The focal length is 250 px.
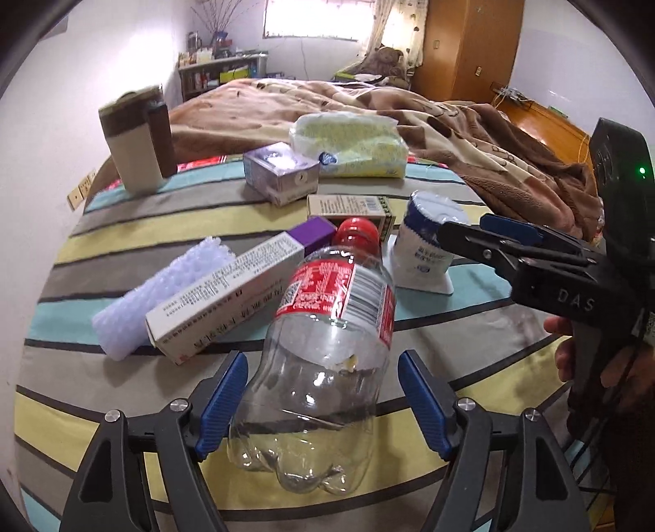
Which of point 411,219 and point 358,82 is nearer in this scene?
point 411,219

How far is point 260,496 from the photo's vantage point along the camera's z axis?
0.308ft

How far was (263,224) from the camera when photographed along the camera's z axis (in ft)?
0.704

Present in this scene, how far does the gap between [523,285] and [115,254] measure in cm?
30.4

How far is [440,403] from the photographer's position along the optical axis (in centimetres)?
7.4

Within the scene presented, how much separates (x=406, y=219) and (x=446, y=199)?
0.040m

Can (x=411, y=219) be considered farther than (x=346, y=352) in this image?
Yes

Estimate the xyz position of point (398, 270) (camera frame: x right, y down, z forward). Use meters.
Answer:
(0.056, -0.013, 0.187)

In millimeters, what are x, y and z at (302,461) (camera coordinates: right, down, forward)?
(-9, 70, 83)

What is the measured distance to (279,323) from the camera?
10.5cm

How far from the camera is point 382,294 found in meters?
0.115

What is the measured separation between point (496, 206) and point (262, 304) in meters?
0.519

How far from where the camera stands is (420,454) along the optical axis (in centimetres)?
11.3

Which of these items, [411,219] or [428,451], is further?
[411,219]

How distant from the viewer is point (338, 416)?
0.292ft

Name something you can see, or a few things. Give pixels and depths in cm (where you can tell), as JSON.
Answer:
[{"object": "white foam net", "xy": [164, 295]}, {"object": "purple box", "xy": [283, 172], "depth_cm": 20.6}, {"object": "brown mug", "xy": [135, 147], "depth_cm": 18.0}, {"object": "tissue pack", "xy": [352, 147], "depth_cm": 26.4}, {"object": "small carton", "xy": [348, 209], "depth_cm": 18.8}, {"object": "clear plastic bottle", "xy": [328, 327]}]

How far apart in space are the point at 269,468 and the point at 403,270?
0.519 feet

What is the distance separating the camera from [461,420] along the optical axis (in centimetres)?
6.6
